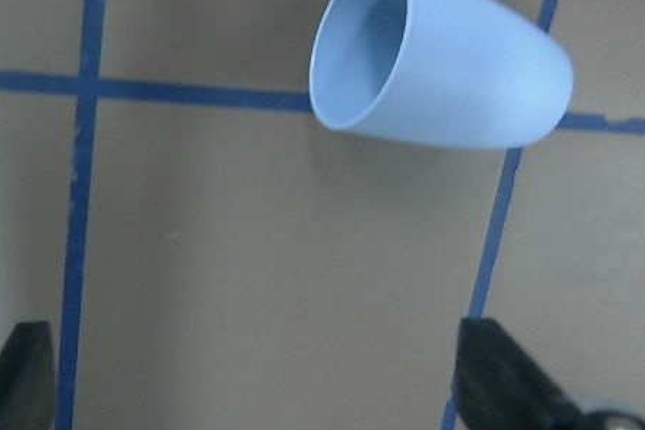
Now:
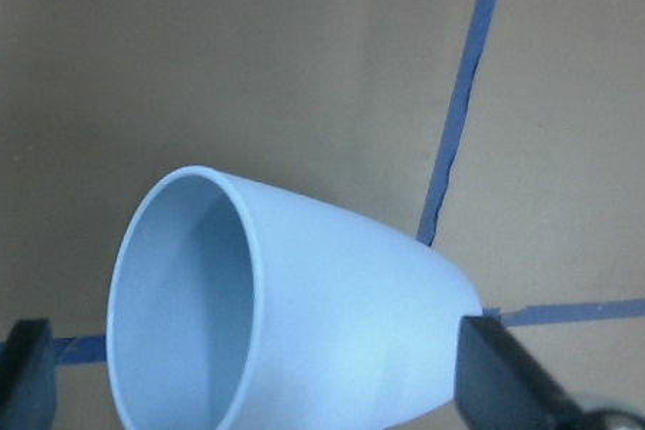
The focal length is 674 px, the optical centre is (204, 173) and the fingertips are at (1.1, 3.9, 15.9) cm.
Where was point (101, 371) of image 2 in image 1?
[302, 118]
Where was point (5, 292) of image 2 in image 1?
[249, 56]
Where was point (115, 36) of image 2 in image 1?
out of view
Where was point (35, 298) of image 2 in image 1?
[266, 61]
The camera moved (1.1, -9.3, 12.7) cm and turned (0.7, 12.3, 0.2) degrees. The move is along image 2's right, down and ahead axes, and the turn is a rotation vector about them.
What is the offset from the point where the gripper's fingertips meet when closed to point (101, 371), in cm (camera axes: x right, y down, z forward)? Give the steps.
In image 1: (302, 118)
Lens distortion: small
With the camera's turn undone = (302, 118) rotated by (-0.7, -12.3, -0.2) degrees = (156, 127)
Parallax in y = 127 - 371 = -244 px
Pixels from centre = 127 - 173 = -46 px
Depth = (focal length * move down - pixels from centre * move ahead) / parallax = (674 * (-9.3) - (-46) * 12.7) / (-244) = (-6268.2 - (-584.2)) / (-244) = -5684 / (-244) = 23.3 cm
Right of the camera = (x - centre x) * depth / focal length = (101 - 204) * 23.3 / 674 = -3.6 cm
Down from the camera = (y - centre y) * depth / focal length = (371 - 173) * 23.3 / 674 = 6.8 cm
Offset = (right, down, depth) - fingertips = (-3.6, 6.8, 23.3) - (1.1, 3.9, 15.9) = (-4.7, 2.9, 7.4) cm
Between the fingers? no
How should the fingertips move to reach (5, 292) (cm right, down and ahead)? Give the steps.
In image 1: (249, 56)
Lens distortion: small
With the camera's turn undone = (249, 56) rotated by (-0.7, -12.3, -0.2) degrees = (103, 64)
Parallax in y = 64 - 292 = -228 px
Pixels from centre = 64 - 173 = -109 px
Depth = (focal length * move down - pixels from centre * move ahead) / parallax = (674 * (-9.3) - (-109) * 12.7) / (-228) = (-6268.2 - (-1384.3)) / (-228) = -4883.9 / (-228) = 21.4 cm
Right of the camera = (x - centre x) * depth / focal length = (5 - 204) * 21.4 / 674 = -6.3 cm
Down from the camera = (y - centre y) * depth / focal length = (292 - 173) * 21.4 / 674 = 3.8 cm
Offset = (right, down, depth) - fingertips = (-6.3, 3.8, 21.4) - (1.1, 3.9, 15.9) = (-7.4, -0.1, 5.5) cm
Between the fingers? no
